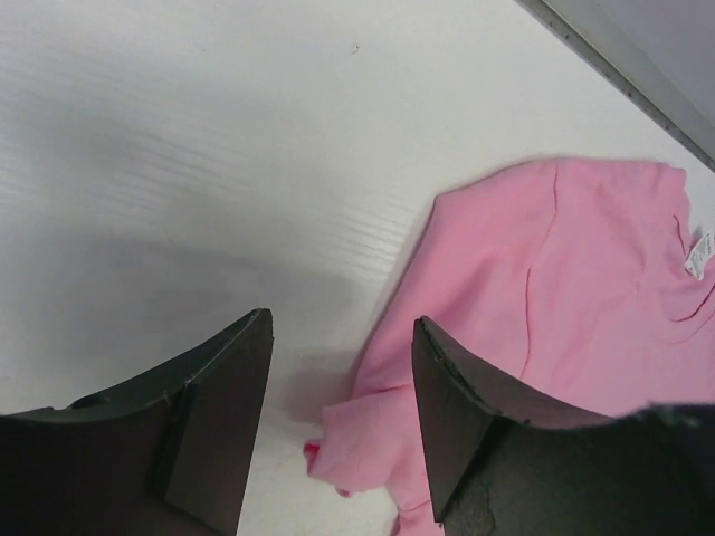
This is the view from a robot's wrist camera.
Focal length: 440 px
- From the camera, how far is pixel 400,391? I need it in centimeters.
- 19.9cm
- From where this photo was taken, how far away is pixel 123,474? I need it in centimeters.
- 5.7cm
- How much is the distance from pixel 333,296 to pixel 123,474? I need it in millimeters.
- 124mm
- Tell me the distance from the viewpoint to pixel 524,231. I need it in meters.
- 0.226m
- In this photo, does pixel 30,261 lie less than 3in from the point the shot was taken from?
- no
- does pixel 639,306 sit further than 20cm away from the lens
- yes
